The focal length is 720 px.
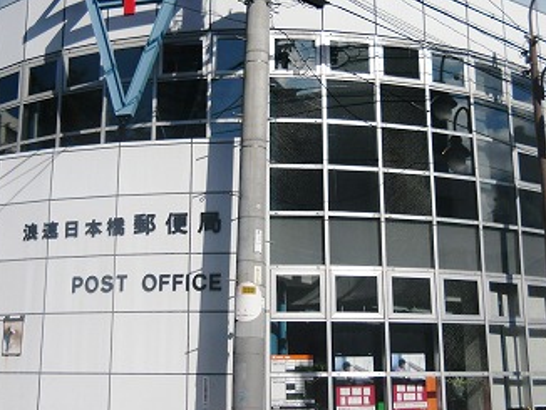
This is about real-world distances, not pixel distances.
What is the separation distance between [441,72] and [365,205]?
3.31 m

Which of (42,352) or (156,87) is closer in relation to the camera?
(42,352)

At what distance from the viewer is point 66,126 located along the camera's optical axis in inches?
527

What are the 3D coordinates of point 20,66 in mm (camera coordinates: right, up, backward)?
(-5038, 2778, -14181)

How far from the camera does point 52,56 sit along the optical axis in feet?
45.0

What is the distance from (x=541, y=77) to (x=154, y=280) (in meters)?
8.06

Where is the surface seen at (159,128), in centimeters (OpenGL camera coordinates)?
(-201, 137, -1269)

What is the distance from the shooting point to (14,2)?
573 inches

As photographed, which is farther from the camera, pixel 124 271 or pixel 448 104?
pixel 448 104

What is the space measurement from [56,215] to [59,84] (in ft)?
10.8

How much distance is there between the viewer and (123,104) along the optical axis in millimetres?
12021

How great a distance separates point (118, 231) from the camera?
11.0 meters

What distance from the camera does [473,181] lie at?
1367 cm

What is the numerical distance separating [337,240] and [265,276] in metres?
2.82

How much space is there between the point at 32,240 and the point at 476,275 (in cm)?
782

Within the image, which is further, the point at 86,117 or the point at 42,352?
the point at 86,117

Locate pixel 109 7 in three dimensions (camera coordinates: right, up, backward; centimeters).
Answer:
(-297, 360, -1296)

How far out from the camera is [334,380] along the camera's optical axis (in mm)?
11778

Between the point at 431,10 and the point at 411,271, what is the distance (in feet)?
17.1

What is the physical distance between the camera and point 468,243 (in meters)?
13.4

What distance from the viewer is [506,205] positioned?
14.2 metres
